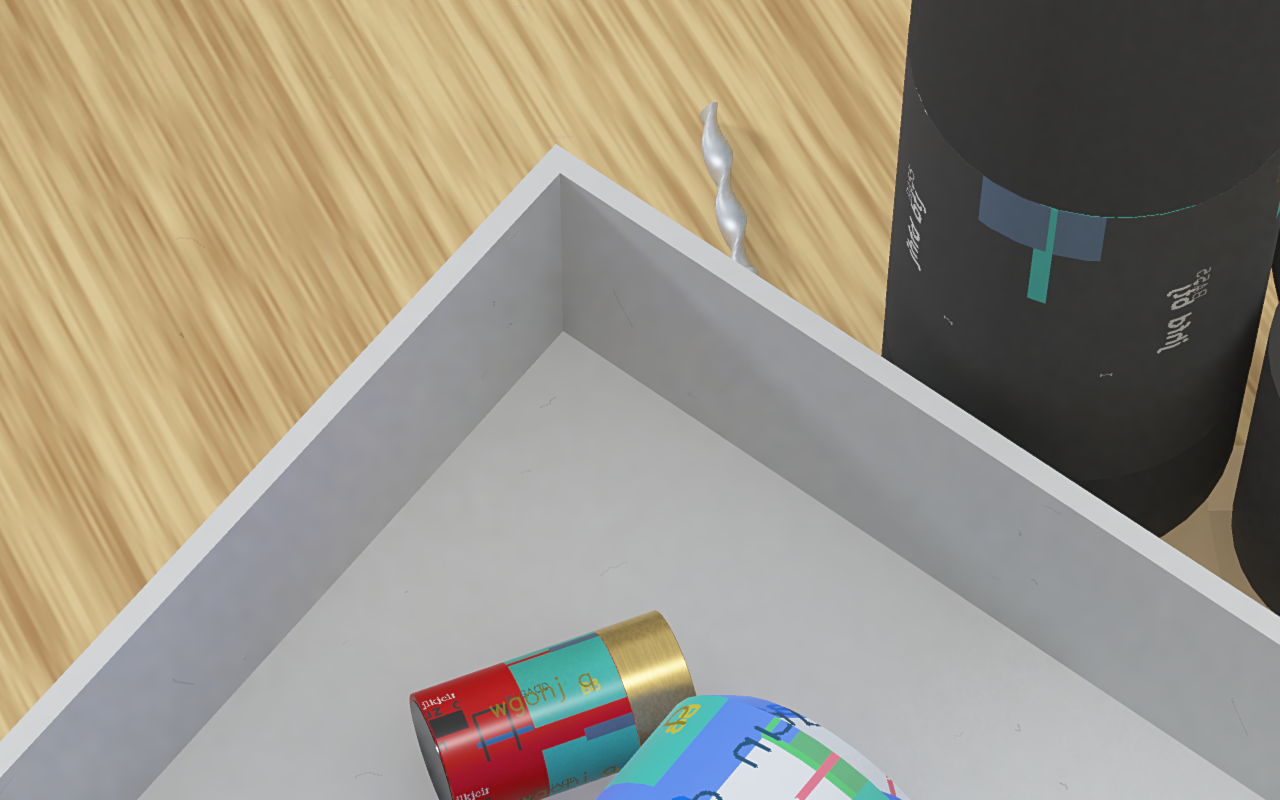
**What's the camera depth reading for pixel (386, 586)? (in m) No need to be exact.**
1.23

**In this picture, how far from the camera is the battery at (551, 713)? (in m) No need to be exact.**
1.17

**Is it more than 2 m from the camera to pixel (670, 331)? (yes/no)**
No.

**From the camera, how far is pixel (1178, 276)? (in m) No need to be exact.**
1.12

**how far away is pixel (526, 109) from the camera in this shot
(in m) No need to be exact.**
1.30

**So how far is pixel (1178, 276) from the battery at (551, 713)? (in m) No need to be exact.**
0.18

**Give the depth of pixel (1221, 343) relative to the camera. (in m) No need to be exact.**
1.17

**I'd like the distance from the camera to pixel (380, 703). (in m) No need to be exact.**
1.21

